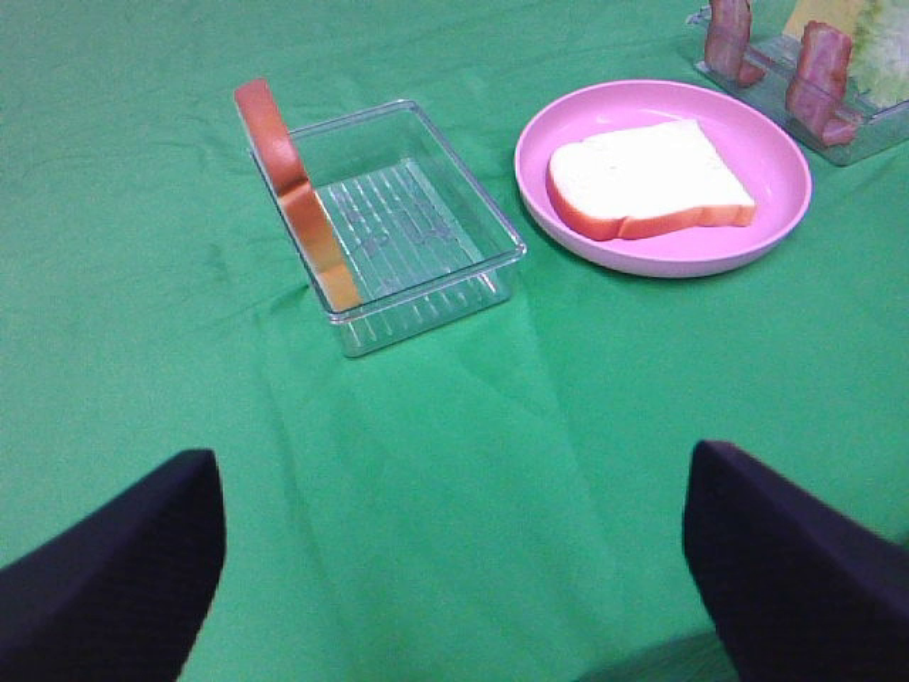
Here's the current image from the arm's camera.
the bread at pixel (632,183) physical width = 0.133 m
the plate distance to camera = 0.544 m
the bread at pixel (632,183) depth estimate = 0.511 m
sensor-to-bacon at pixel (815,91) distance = 0.544 m
